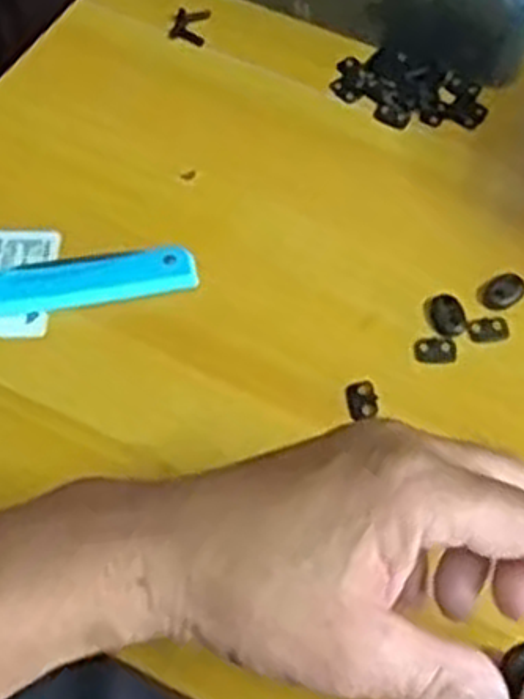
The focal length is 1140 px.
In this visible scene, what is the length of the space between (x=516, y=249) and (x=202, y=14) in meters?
0.230

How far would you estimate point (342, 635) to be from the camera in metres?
0.338

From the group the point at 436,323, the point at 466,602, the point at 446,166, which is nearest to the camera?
the point at 466,602

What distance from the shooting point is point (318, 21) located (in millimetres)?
638

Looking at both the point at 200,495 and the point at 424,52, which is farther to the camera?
the point at 424,52

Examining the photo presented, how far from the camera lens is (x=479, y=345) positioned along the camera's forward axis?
1.706ft

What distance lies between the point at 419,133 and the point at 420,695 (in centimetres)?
32.5

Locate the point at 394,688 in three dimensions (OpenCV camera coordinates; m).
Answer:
(0.039, 0.099, 0.346)

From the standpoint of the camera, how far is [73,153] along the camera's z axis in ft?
1.909

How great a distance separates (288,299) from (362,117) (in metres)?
0.121

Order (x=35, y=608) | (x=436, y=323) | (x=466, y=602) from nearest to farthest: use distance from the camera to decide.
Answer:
(x=35, y=608) → (x=466, y=602) → (x=436, y=323)

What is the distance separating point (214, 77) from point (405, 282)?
0.551 ft

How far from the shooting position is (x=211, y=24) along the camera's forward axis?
633mm

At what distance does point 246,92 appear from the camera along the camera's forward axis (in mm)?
606

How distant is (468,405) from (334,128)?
6.78 inches

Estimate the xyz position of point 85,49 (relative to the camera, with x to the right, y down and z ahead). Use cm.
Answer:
(-9.7, -16.4, 61.8)

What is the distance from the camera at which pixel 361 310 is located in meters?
0.533

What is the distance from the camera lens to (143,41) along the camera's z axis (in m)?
0.623

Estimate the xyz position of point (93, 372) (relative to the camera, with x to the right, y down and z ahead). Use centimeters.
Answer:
(-7.5, 0.9, 52.6)

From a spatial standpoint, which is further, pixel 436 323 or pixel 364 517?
pixel 436 323

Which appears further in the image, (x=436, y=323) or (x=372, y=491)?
(x=436, y=323)

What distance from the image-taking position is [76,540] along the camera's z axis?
344 mm

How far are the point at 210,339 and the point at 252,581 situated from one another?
21.3cm
